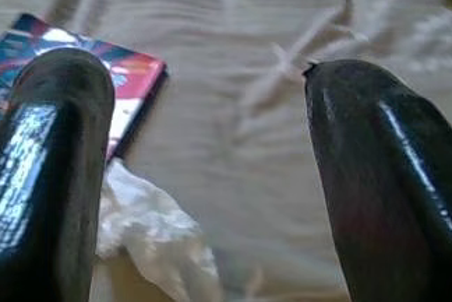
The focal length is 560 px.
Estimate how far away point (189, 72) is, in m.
0.519
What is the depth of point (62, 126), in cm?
7.0
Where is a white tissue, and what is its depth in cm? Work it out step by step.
Pixel: (142, 221)
Opposite edges: (138, 269), (183, 213)
Span in the image = √((183 - 138)² + (269 - 213)²) = 72 px
Physical span ≈ 4.7 cm
Depth = focal length × physical span / span in the image = 560 × 4.7 / 72 = 36.6 cm
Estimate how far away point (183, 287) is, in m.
0.357
